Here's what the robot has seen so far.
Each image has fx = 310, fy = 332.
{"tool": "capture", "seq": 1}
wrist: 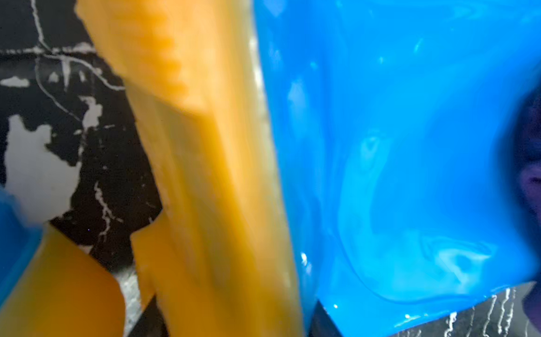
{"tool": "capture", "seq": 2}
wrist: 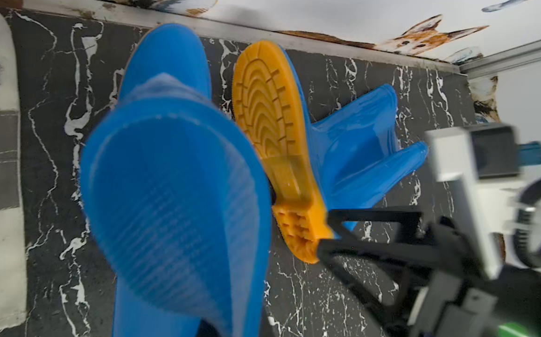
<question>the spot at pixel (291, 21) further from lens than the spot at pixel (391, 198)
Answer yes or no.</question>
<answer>no</answer>
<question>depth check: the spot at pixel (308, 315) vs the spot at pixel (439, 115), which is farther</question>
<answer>the spot at pixel (439, 115)</answer>
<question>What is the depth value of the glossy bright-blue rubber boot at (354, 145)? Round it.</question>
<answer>~0.46 m</answer>
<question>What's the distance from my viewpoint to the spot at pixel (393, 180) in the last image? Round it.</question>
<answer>~0.46 m</answer>
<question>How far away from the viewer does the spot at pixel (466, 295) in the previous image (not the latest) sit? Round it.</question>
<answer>~0.20 m</answer>
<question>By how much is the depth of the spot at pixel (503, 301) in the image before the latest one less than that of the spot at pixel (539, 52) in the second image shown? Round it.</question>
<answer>0.39 m</answer>
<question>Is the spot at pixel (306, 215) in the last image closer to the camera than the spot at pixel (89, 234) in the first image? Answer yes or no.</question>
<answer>no</answer>
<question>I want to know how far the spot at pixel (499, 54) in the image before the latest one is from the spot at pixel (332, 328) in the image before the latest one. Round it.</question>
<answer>~0.15 m</answer>
